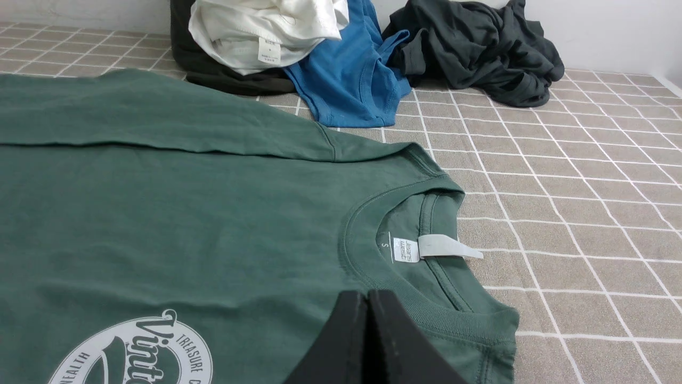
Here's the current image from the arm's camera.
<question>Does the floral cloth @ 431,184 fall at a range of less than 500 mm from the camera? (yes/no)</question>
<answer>I can't spot any floral cloth.</answer>
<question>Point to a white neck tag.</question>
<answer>447,246</answer>
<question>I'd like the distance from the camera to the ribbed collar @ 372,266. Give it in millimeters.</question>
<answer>335 mm</answer>
